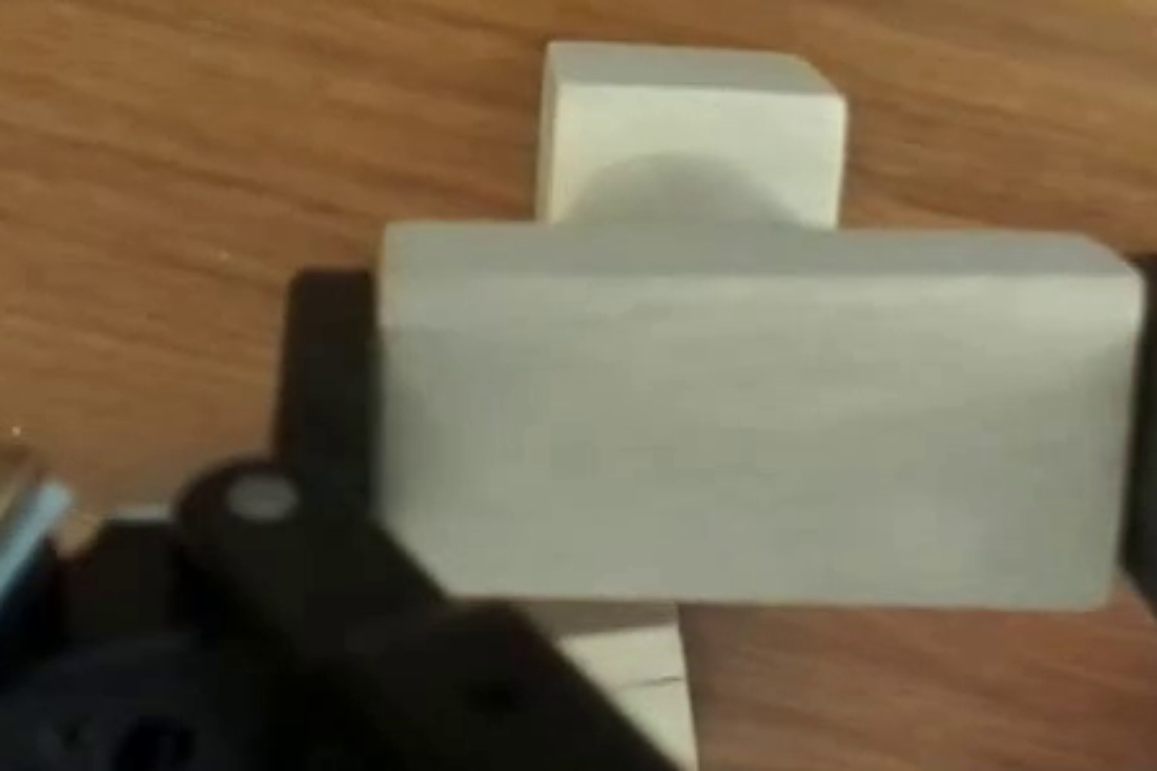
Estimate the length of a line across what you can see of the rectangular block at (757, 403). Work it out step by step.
Actual size ≈ 3.4 cm
Opposite edges: (753, 606), (762, 225)
Size in the image = sqrt((762 - 753)^2 + (606 - 225)^2) = 381 px
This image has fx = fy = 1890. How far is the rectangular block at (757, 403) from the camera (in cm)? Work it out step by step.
Depth = focal length * actual size / size in the image = 1890 * 3.4 / 381 = 16.9 cm
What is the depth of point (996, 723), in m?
0.250
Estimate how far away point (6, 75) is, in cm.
23.7
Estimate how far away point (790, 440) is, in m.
0.165
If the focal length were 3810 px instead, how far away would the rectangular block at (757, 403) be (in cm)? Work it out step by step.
Depth = focal length * actual size / size in the image = 3810 * 3.4 / 381 = 34.0 cm
